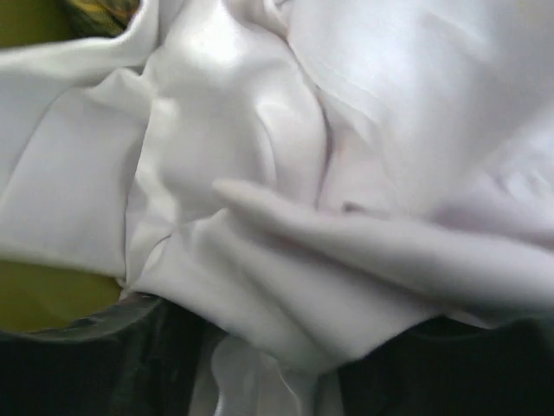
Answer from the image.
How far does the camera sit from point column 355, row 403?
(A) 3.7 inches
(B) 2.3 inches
A
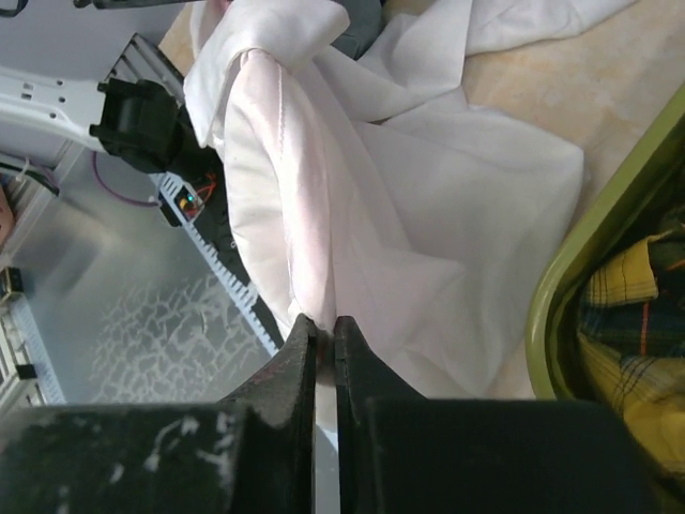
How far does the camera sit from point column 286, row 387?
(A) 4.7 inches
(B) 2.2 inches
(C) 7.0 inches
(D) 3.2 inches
D
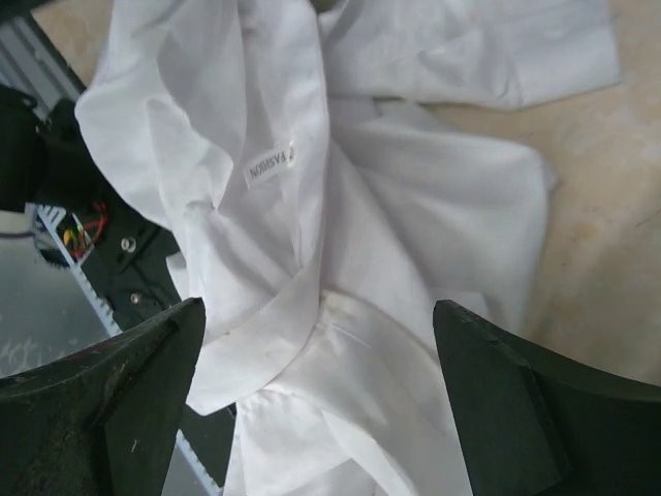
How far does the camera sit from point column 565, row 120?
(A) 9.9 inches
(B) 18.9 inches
A
